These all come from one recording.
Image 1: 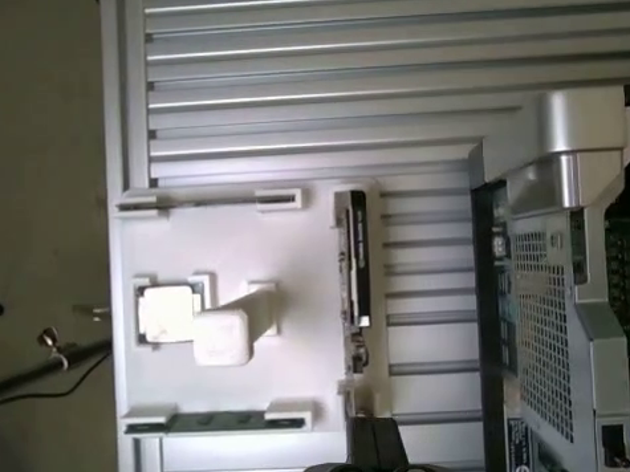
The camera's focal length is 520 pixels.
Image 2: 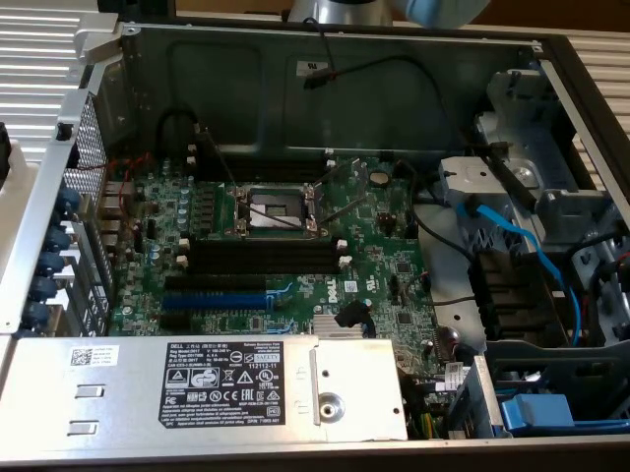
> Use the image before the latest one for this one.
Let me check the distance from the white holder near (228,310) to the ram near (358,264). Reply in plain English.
Close to 9.8 cm.
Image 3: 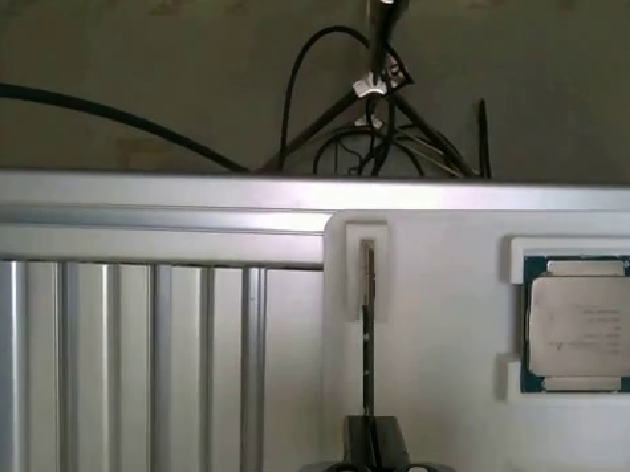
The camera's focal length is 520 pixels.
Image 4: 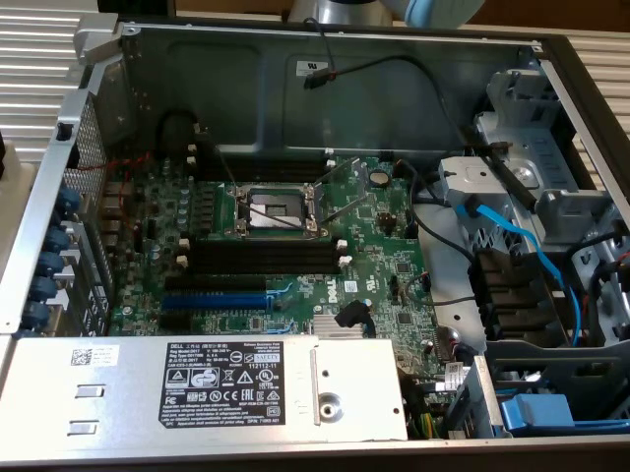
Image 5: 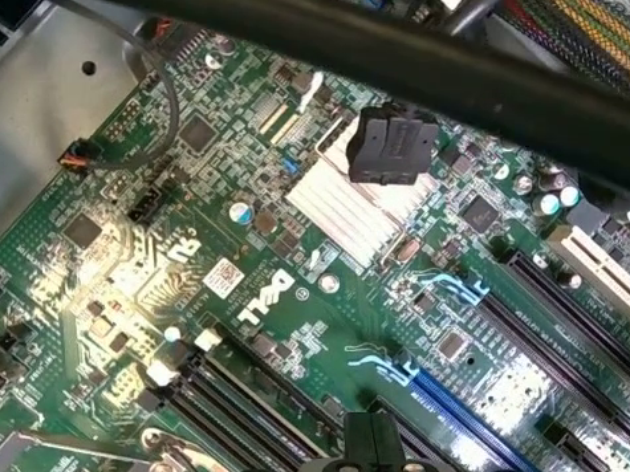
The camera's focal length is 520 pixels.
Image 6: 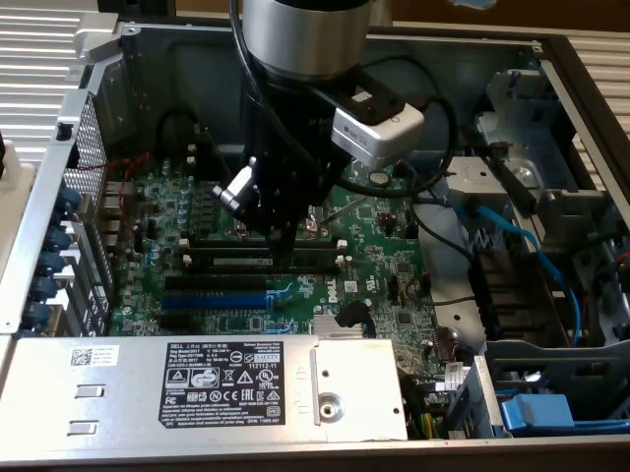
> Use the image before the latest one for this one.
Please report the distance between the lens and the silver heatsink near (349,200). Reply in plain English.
Roughly 20.5 cm from the viewpoint.
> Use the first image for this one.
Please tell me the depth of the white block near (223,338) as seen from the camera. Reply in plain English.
It's 27.0 cm away.
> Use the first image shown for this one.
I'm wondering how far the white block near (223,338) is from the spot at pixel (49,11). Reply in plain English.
Best guess: 141.6 cm.
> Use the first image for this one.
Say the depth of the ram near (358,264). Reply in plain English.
Looks like 33.6 cm.
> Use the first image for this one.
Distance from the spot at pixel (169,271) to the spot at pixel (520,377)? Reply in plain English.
Estimated: 27.3 cm.
